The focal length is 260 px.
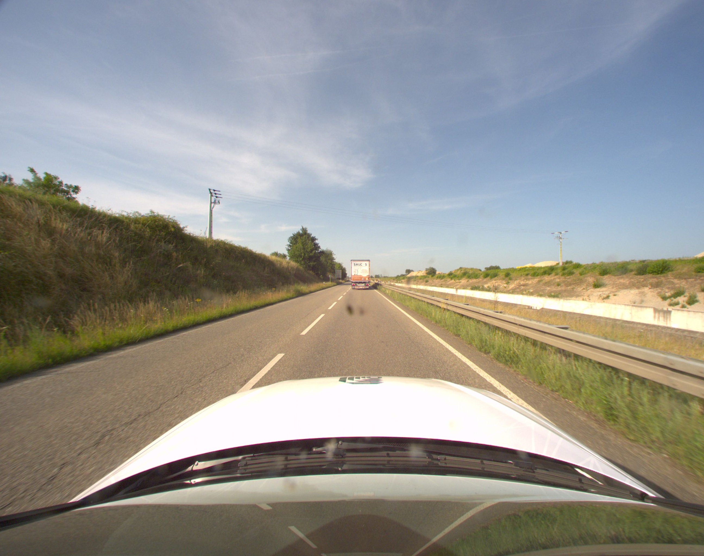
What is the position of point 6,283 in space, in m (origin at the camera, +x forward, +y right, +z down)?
(7.50, -9.97, 0.21)

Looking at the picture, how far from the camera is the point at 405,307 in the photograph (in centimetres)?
1396

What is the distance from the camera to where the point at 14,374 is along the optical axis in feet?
14.1

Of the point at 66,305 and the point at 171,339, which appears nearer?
the point at 171,339

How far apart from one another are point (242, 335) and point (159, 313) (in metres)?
5.05

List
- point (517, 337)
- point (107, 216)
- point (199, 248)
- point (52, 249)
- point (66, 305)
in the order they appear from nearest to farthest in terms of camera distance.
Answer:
point (517, 337), point (66, 305), point (52, 249), point (107, 216), point (199, 248)

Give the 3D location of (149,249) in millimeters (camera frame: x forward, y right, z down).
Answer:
(16114, -12686, -1656)

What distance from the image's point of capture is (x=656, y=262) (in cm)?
4339

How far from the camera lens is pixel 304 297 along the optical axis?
24.0m

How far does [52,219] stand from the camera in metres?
12.4

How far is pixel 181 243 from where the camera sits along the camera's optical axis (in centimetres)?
2013

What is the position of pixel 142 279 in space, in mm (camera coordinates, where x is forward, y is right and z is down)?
(13133, -10692, 149)

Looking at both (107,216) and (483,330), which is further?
(107,216)

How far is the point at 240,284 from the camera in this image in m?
21.9

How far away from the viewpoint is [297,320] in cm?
1003

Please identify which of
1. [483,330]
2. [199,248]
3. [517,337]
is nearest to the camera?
[517,337]

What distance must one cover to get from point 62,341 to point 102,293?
6665mm

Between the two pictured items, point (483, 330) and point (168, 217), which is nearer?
point (483, 330)

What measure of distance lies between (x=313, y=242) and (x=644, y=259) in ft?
223

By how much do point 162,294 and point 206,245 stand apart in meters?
14.1

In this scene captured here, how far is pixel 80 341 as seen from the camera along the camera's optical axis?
5.76 m

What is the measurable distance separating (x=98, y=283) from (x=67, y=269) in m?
1.08

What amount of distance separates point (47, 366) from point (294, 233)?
6430cm
